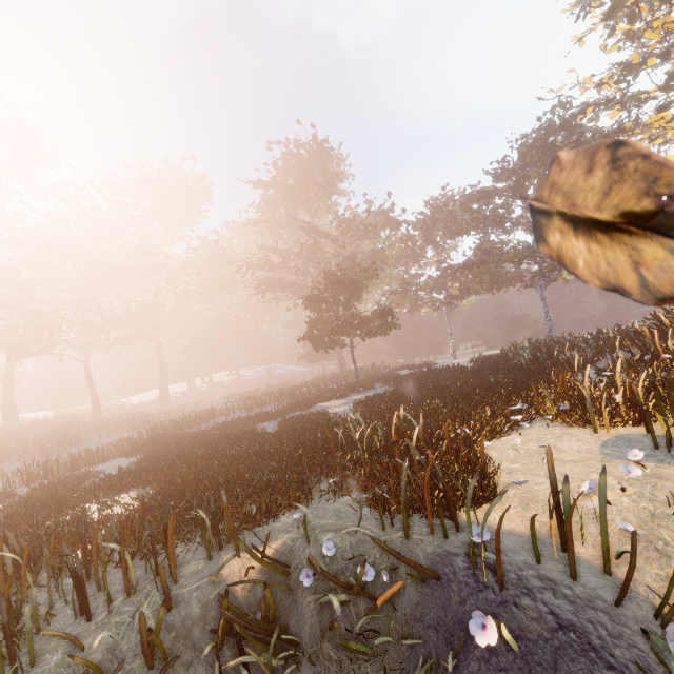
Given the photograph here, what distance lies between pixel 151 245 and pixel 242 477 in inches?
1975

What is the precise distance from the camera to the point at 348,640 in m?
4.27

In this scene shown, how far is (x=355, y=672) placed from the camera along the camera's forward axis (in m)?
4.05

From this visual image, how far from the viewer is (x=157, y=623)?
3.92 meters

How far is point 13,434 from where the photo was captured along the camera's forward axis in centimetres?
3133

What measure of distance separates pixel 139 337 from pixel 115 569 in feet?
146

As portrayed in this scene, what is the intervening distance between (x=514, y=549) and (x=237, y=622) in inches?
135

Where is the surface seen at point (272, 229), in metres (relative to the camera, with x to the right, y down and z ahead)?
(-7.66, -12.77, 39.88)

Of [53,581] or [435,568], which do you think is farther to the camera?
[53,581]

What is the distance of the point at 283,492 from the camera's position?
24.3ft

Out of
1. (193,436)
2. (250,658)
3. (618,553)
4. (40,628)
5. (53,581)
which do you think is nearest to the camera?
(618,553)

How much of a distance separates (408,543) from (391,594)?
29.9 inches

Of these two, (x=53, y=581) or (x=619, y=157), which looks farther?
(x=53, y=581)

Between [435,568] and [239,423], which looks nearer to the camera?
[435,568]

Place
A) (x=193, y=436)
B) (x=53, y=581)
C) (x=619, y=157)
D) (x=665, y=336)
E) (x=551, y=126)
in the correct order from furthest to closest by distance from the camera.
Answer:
1. (x=551, y=126)
2. (x=193, y=436)
3. (x=665, y=336)
4. (x=53, y=581)
5. (x=619, y=157)

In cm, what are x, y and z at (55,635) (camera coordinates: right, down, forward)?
(-303, 321, 362)

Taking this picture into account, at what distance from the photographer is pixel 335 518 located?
5.86 meters

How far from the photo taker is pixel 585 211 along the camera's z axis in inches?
18.9

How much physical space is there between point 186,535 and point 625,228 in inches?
295

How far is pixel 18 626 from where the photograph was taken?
482 cm

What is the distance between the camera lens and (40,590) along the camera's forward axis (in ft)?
18.5

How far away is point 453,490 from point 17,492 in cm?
1923

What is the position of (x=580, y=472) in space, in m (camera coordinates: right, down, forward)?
(4.05, 2.25, 5.59)
